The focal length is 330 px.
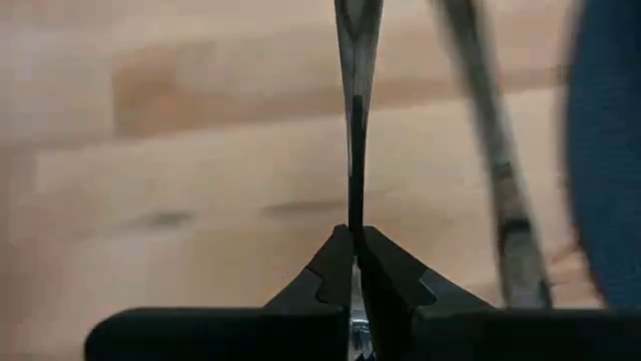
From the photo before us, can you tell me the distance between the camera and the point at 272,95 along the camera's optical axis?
0.152 m

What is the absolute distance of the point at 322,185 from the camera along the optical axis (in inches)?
5.99

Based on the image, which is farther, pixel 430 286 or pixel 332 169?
pixel 332 169

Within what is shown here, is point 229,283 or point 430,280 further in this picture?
point 229,283

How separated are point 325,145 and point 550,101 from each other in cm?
11.0

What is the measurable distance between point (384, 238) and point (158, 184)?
111mm

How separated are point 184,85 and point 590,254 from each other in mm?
207

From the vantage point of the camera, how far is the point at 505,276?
0.504 ft

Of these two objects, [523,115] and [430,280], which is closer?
[430,280]

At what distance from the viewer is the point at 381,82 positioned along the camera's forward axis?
0.153 meters

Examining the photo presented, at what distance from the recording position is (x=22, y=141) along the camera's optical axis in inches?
5.88

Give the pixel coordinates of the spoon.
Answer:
[356,91]

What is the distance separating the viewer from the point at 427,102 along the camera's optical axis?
154 mm

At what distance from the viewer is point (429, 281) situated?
0.222 feet

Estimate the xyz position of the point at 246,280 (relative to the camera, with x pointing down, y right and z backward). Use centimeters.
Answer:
(4.6, -3.5, -15.1)

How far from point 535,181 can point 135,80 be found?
19.5 centimetres

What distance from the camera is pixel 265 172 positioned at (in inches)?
5.97

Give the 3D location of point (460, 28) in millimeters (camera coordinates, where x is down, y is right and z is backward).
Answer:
(-73, 66, -154)
